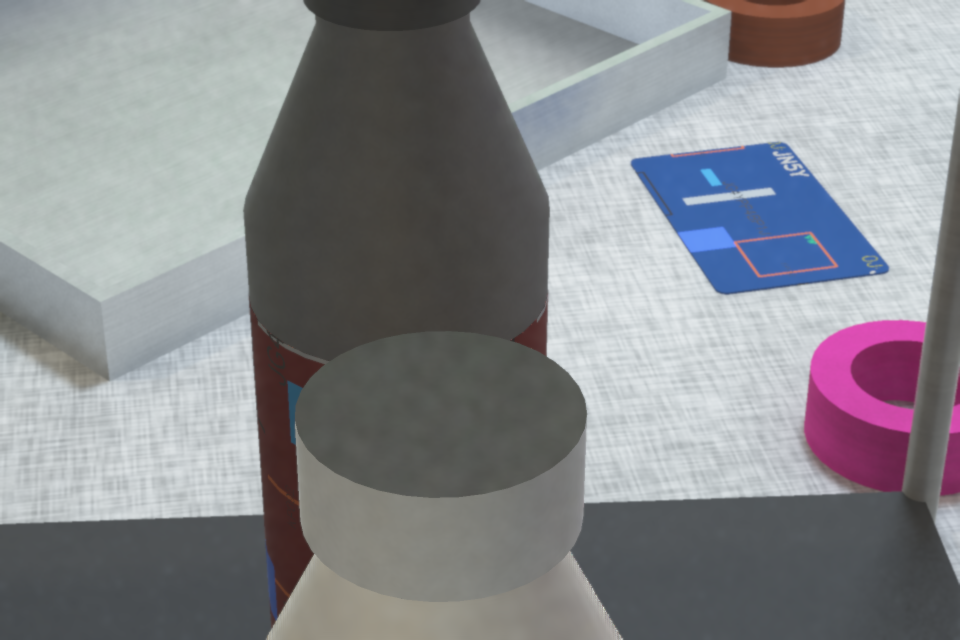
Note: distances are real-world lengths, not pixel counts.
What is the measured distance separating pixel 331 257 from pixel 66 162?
327 millimetres

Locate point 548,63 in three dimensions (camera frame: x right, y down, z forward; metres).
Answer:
(0.024, -0.090, 0.704)

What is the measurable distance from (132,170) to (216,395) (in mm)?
128

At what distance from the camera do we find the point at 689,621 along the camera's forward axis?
1.456ft

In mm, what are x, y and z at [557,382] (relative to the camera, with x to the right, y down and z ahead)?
(8, 7, 211)

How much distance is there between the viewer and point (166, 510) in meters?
0.492

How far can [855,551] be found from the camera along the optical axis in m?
0.465

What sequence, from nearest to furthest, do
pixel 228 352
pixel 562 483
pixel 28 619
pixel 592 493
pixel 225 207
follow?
pixel 562 483, pixel 28 619, pixel 592 493, pixel 228 352, pixel 225 207

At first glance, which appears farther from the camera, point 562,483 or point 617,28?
point 617,28

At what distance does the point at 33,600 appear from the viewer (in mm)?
449

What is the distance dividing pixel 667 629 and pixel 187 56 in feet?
1.126

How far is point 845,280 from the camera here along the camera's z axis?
1.921 ft

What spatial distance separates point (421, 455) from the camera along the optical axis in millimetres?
199

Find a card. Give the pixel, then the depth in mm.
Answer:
[756, 218], 615 mm

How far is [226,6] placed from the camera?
746mm

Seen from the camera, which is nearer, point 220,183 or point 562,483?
point 562,483

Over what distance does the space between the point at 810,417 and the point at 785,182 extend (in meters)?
0.141

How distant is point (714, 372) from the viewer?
0.544 meters
